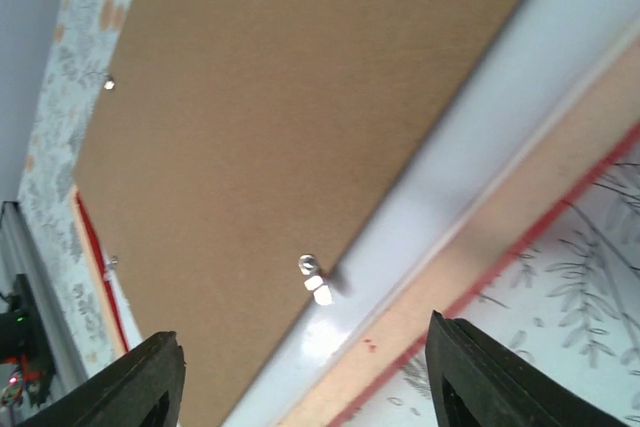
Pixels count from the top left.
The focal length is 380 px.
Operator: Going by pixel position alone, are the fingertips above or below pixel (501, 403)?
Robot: Above
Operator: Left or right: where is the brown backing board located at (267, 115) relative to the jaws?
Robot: Left
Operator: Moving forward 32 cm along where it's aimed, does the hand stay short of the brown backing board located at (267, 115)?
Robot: No
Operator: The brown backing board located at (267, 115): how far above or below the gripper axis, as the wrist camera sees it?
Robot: Up 3.3 cm
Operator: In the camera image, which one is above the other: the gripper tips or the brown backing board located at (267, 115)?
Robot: The brown backing board located at (267, 115)
